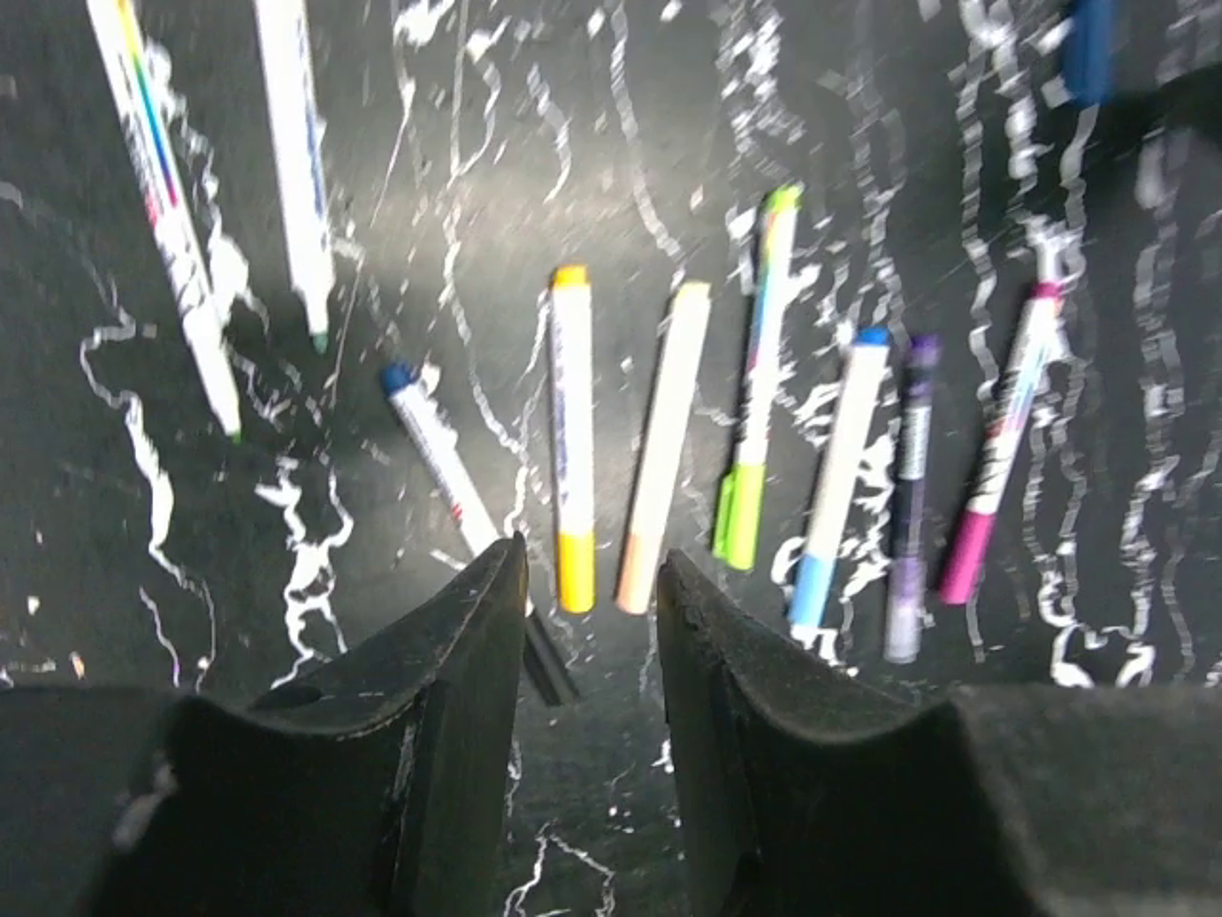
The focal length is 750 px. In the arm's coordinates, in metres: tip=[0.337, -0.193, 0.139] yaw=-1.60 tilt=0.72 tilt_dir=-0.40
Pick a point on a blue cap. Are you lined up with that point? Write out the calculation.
Blue cap: pixel (396, 377)
Going straight down, the gripper lands at: (488, 449)
Offset right in the picture ≈ -0.030 m
Offset up in the picture ≈ 0.026 m
Picture right, in the arm's axes = (cos(yaw), sin(yaw)) = (cos(-1.60), sin(-1.60)) = (-0.029, -1.000)
Picture up, in the arm's axes = (-sin(yaw), cos(yaw)) = (1.000, -0.029)
Move = offset right * picture right + offset up * picture up = -0.030 * (-0.029, -1.000) + 0.026 * (1.000, -0.029) = (0.027, 0.029) m
Goal = tip + move = (0.337, -0.193) + (0.027, 0.029) = (0.364, -0.164) m
Distance to move = sqrt(0.027^2 + 0.029^2) = 0.040 m
Lined up (within 0.02 m)? 0.040 >= 0.02, so no
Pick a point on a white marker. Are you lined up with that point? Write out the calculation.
White marker: pixel (319, 276)
Going straight down, the gripper lands at: (488, 449)
Offset right in the picture ≈ -0.052 m
Offset up in the picture ≈ 0.058 m
Picture right, in the arm's axes = (cos(yaw), sin(yaw)) = (cos(-1.60), sin(-1.60)) = (-0.029, -1.000)
Picture up, in the arm's axes = (-sin(yaw), cos(yaw)) = (1.000, -0.029)
Move = offset right * picture right + offset up * picture up = -0.052 * (-0.029, -1.000) + 0.058 * (1.000, -0.029) = (0.060, 0.050) m
Goal = tip + move = (0.337, -0.193) + (0.060, 0.050) = (0.397, -0.143) m
Distance to move = sqrt(0.060^2 + 0.050^2) = 0.078 m
Lined up (within 0.02 m)? 0.078 >= 0.02, so no
